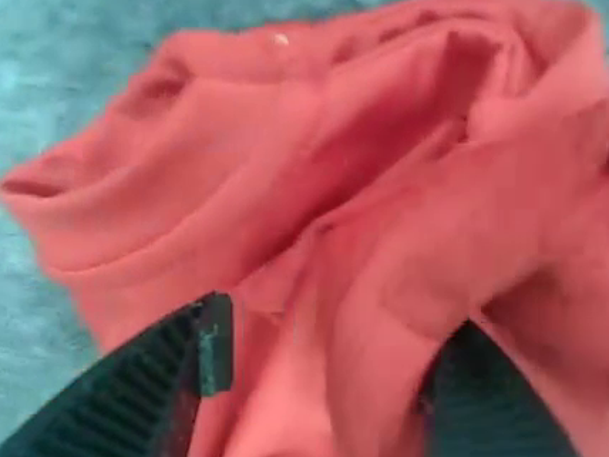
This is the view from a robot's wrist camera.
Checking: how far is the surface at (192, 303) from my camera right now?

~12.2 centimeters

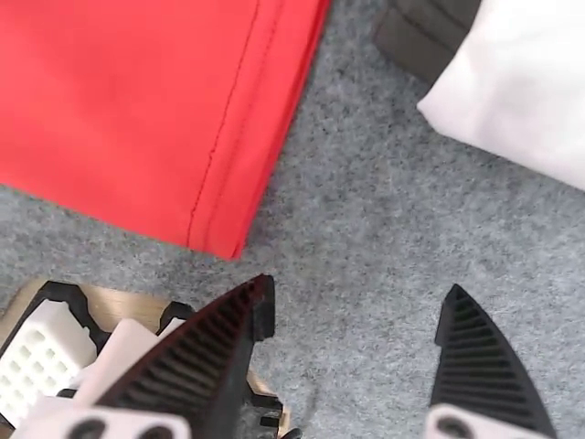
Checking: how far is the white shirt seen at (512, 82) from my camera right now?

~10.1 centimeters

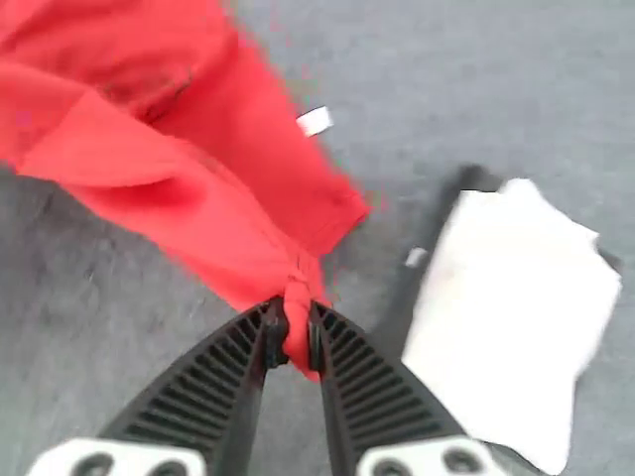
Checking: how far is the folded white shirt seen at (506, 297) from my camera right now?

~28.2 centimeters

